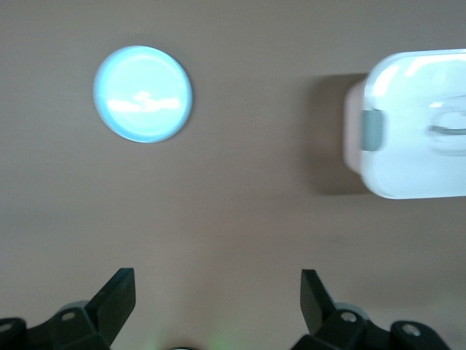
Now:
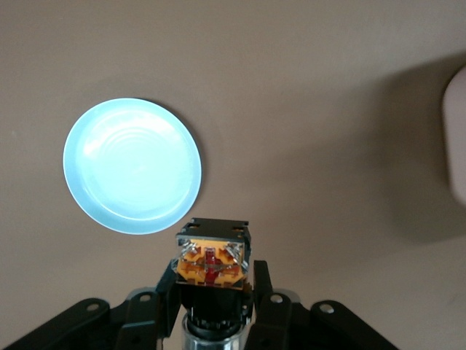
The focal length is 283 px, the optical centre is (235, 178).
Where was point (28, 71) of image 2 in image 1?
[91, 16]
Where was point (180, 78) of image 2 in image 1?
[189, 44]
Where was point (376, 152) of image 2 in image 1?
[304, 122]
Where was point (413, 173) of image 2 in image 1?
[326, 142]
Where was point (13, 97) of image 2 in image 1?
[76, 30]
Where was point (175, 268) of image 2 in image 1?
on the gripper
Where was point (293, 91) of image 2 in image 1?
[259, 70]
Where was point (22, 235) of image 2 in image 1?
[54, 127]
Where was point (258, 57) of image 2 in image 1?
[241, 44]
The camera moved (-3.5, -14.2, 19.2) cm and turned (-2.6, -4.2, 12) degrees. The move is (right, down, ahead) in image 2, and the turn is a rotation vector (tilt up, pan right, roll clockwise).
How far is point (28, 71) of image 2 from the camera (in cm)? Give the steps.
Same point in image 1: (91, 16)
Lens distortion: small
Without the rotation = (91, 16) rotated by (2.6, 4.2, -12) degrees = (82, 36)
Disparity in x = 82 − 28 = 54 px
Pixels from centre = 82 − 235 = -153 px
Depth = (focal length × move right − pixels from centre × move ahead) ÷ disparity = (283 × (-3.5) − (-153) × 19.2) ÷ 54 = (-990.5 − (-2937.6)) ÷ 54 = 1947.1 ÷ 54 = 36.1 cm
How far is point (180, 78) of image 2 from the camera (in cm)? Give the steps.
Same point in image 1: (189, 44)
Lens distortion: small
Without the rotation = (189, 44) rotated by (2.6, 4.2, -12) degrees = (181, 40)
Disparity in y = 40 − 78 = -38 px
Pixels from centre = 40 − 178 = -138 px
Depth = (focal length × move down − pixels from centre × move ahead) ÷ disparity = (283 × (-14.2) − (-138) × 19.2) ÷ (-38) = (-4018.6 − (-2649.6)) ÷ (-38) = -1369 ÷ (-38) = 36.0 cm
